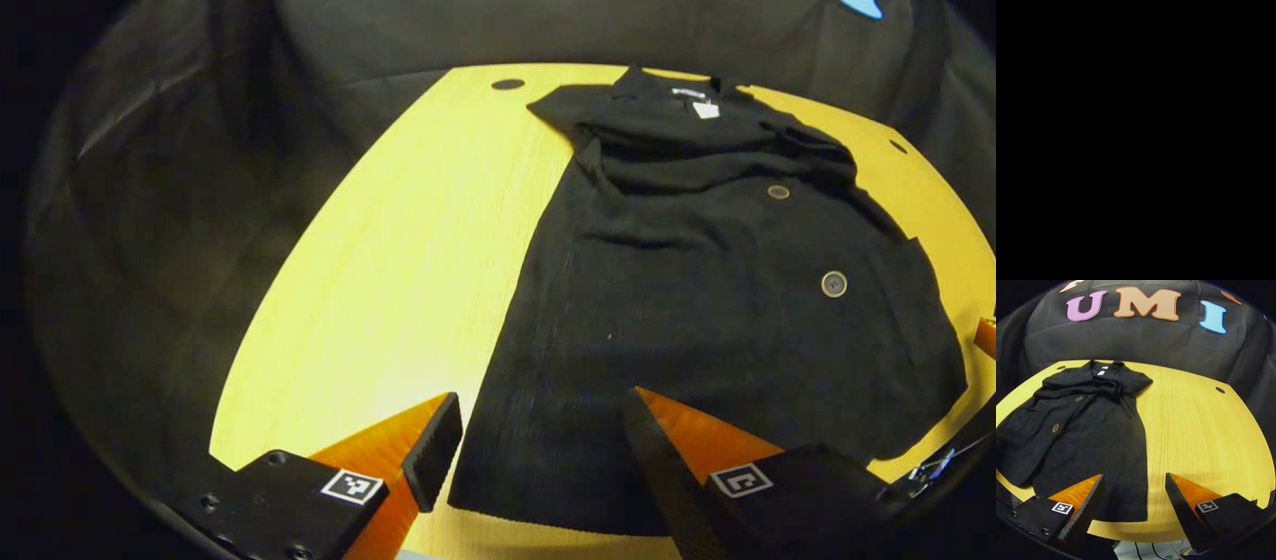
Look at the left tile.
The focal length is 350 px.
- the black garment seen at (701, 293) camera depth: 183 mm
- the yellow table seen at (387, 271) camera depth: 239 mm
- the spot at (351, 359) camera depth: 198 mm
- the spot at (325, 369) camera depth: 194 mm
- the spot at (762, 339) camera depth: 154 mm
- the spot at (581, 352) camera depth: 178 mm
